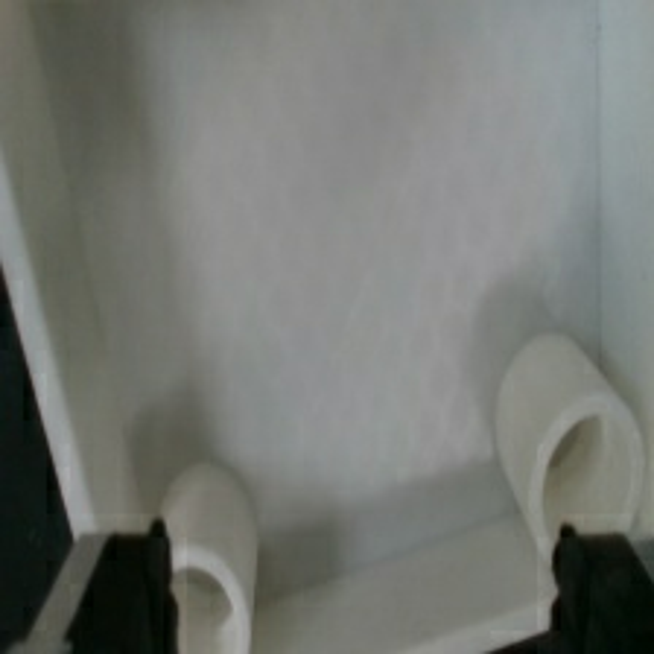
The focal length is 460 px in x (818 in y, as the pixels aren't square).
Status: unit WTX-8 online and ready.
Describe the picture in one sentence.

Two hollow white cylinders sit in a pale, shallow tray or box, with dark gripper fingers visible at the bottom corners.

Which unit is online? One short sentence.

The unit online is WTX-8.

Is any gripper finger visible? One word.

Yes

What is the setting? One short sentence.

It is the inside of a plain whitish tray or box with raised sides.

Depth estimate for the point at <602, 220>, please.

about 0.144 m

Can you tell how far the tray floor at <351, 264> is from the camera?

about 0.142 m

